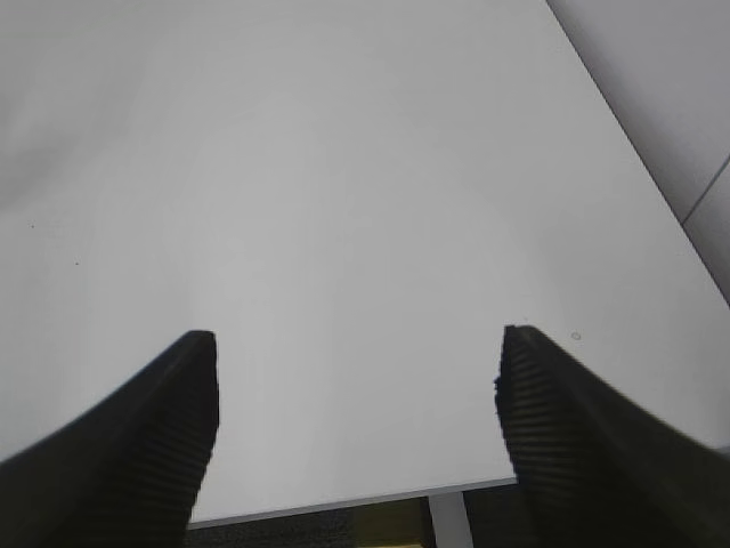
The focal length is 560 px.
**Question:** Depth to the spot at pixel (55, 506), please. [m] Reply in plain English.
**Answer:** In camera coordinates, the spot at pixel (55, 506) has a depth of 0.063 meters.

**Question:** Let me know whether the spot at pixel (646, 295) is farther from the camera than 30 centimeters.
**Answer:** Yes

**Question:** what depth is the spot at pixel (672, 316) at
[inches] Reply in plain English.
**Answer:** The camera is separated from the spot at pixel (672, 316) by 15.8 inches.

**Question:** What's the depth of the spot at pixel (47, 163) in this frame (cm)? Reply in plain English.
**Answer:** The depth of the spot at pixel (47, 163) is 47.3 centimeters.

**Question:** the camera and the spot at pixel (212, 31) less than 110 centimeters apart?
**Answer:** Yes

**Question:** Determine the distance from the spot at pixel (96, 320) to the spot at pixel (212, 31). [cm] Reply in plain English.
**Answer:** Measured point to point, the spot at pixel (96, 320) and the spot at pixel (212, 31) are 34.9 centimeters apart.

